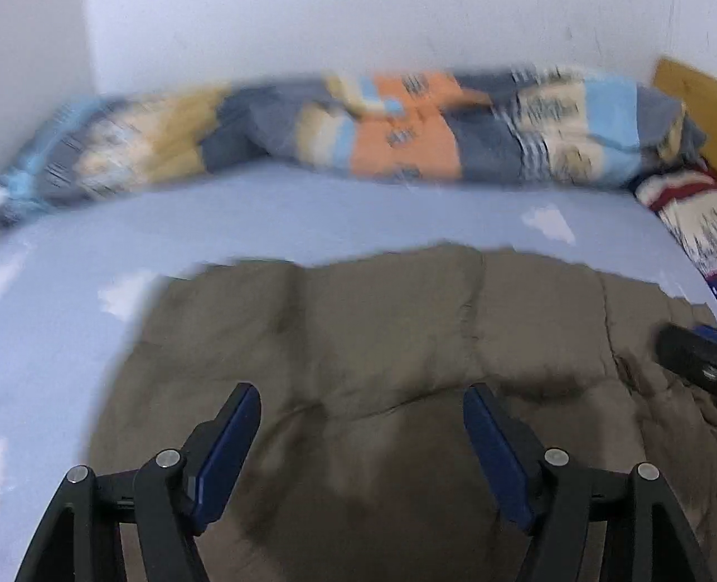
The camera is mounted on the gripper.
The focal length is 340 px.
How far is point (80, 213) from me, looking through this camera?
about 18.7 inches
Where along the depth axis is point (213, 376), counting from the camera?
about 6.1 inches
From the camera, how far is point (644, 260)?
about 15.7 inches
Answer this for the image: point (270, 332) closer to the camera than point (537, 68)? Write 1 for yes and 0 for no.
1
What's the range from the camera to point (153, 62)?
about 29.2 inches
So how far away from us is point (105, 203) in this picture?
about 19.4 inches
